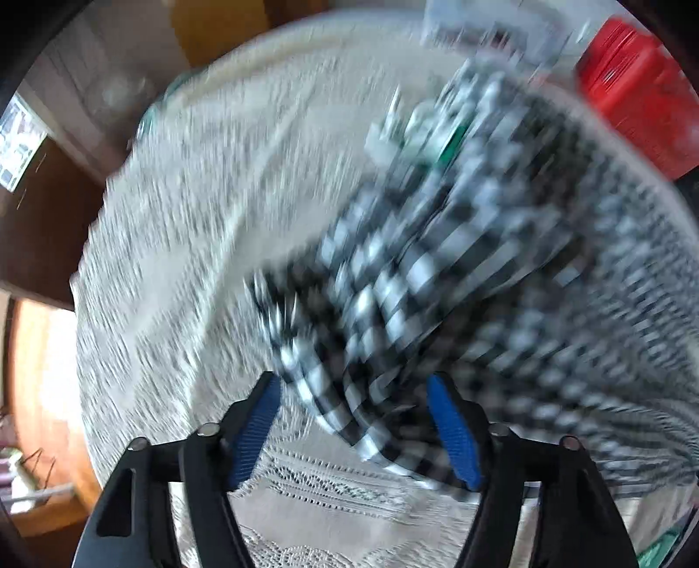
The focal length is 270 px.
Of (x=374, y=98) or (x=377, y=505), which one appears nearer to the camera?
(x=377, y=505)

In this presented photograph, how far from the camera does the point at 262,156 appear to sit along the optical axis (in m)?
0.184

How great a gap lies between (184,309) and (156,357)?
0.040 m

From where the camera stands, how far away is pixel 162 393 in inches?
5.37

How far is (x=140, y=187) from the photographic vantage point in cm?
18.4

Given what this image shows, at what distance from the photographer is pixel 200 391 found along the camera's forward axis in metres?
0.136

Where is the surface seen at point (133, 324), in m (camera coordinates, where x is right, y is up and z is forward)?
(-0.159, -0.021, 0.149)

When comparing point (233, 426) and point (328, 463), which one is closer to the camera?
point (233, 426)

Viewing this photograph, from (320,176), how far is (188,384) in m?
0.164

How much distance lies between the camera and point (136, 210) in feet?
0.578

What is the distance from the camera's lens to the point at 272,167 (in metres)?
0.180

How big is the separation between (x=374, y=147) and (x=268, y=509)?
258 mm

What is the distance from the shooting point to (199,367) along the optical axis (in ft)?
0.459

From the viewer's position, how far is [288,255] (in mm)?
157

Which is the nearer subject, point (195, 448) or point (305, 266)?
point (195, 448)

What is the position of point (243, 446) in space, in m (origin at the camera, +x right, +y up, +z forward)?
(-0.032, -0.045, 0.067)

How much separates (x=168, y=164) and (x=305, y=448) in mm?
264
